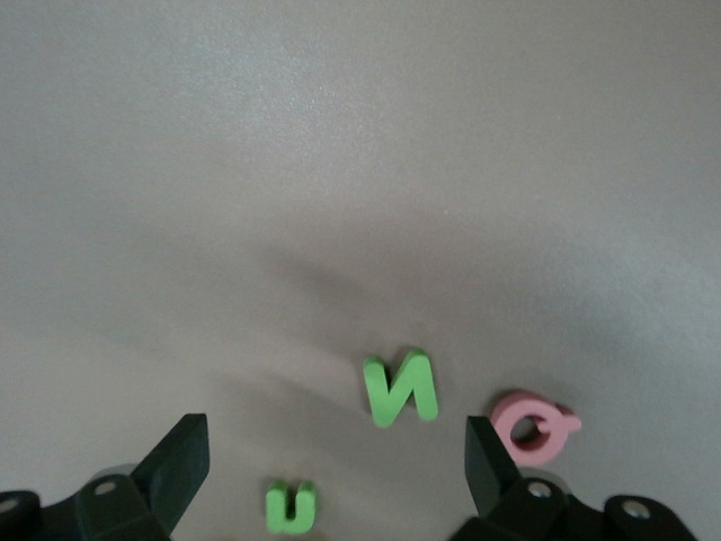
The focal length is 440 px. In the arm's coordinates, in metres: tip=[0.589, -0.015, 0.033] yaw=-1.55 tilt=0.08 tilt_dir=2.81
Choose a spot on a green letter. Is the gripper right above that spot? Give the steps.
Green letter: at (414, 378)
Going straight down, the gripper lands at: (344, 392)
Offset right in the image ≈ 0.032 m
Offset up in the image ≈ 0.009 m
Image right, in the arm's axes = (cos(yaw), sin(yaw)) = (cos(-1.55), sin(-1.55)) = (0.021, -1.000)
Image up, in the arm's axes = (-sin(yaw), cos(yaw)) = (1.000, 0.021)
Move = offset right × image right + offset up × image up = 0.032 × (0.021, -1.000) + 0.009 × (1.000, 0.021) = (0.010, -0.032) m
Target = tip + move = (0.589, -0.015) + (0.010, -0.032) = (0.599, -0.047) m
Distance to move = √(0.010² + (-0.032)²) = 0.034 m
Lined up (within 0.02 m)? 0.034 ≥ 0.02, so no
